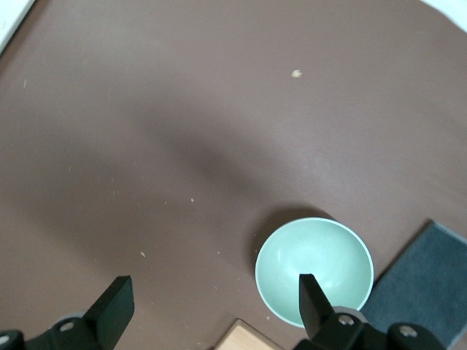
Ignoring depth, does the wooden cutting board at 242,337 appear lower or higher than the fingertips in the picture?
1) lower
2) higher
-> 1)
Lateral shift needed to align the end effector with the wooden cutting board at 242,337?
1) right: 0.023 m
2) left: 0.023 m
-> 1)
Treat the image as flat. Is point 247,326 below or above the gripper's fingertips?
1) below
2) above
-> 1)
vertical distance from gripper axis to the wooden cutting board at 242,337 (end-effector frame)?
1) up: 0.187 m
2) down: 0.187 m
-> 2)
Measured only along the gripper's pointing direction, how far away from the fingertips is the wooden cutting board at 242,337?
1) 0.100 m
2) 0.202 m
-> 2)
